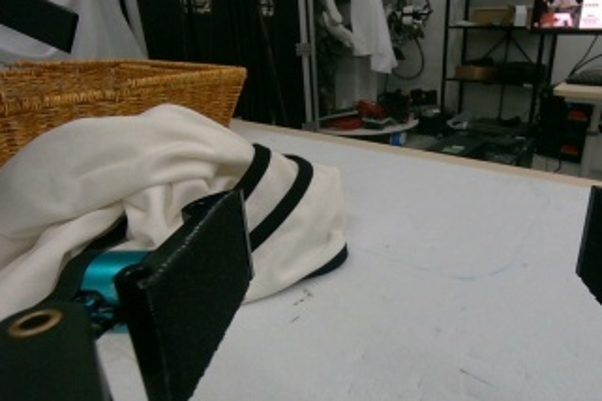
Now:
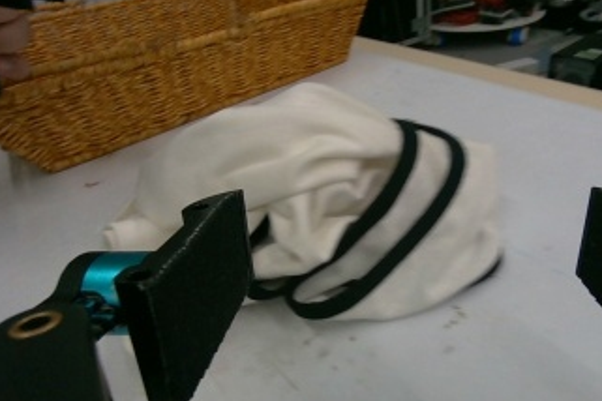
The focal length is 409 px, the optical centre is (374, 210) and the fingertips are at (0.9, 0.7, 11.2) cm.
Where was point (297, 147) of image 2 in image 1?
[154, 147]
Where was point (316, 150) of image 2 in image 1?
[172, 150]
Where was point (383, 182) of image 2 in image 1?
[236, 183]
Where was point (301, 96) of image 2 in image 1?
[162, 113]
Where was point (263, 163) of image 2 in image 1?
[121, 162]
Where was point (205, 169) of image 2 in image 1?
[61, 170]
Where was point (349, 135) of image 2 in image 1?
[205, 142]
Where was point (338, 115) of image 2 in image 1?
[195, 127]
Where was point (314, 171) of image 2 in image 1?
[170, 168]
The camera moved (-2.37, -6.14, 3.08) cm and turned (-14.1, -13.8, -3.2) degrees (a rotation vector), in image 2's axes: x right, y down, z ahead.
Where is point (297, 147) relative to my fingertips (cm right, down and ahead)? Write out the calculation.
In image 1: (154, 147)
Lens distortion: small
With the camera's turn undone = (154, 147) rotated by (14.1, 13.8, 3.2) degrees = (264, 39)
Disparity in y = 39 - 147 = -108 px
Pixels from centre = 39 - 210 = -171 px
Depth = (focal length · move down - pixels from centre · move ahead) / disparity = (409 · (-6.14) - (-171) · 3.08) / (-108) = (-2511.26 - (-526.68)) / (-108) = -1984.58 / (-108) = 18.4 cm
Right of the camera = (x - centre x) · depth / focal length = (297 - 374) · 18.4 / 409 = -3.5 cm
Down from the camera = (y - centre y) · depth / focal length = (147 - 210) · 18.4 / 409 = -2.8 cm
Offset = (right, down, depth) - fingertips = (-3.5, -2.8, 18.4) - (0.9, 0.7, 11.2) = (-4.4, -3.5, 7.2) cm
Would closing now pinch that exact spot? no
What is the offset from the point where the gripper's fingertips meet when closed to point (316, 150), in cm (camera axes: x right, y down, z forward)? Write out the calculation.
In image 1: (172, 150)
Lens distortion: small
With the camera's turn undone = (172, 150) rotated by (14.1, 13.8, 3.2) degrees = (281, 42)
Disparity in y = 42 - 150 = -108 px
Pixels from centre = 42 - 210 = -168 px
Depth = (focal length · move down - pixels from centre · move ahead) / disparity = (409 · (-6.14) - (-168) · 3.08) / (-108) = (-2511.26 - (-517.44)) / (-108) = -1993.82 / (-108) = 18.5 cm
Right of the camera = (x - centre x) · depth / focal length = (316 - 374) · 18.5 / 409 = -2.6 cm
Down from the camera = (y - centre y) · depth / focal length = (150 - 210) · 18.5 / 409 = -2.7 cm
Offset = (right, down, depth) - fingertips = (-2.6, -2.7, 18.5) - (0.9, 0.7, 11.2) = (-3.5, -3.4, 7.3) cm
Would closing now pinch that exact spot? no
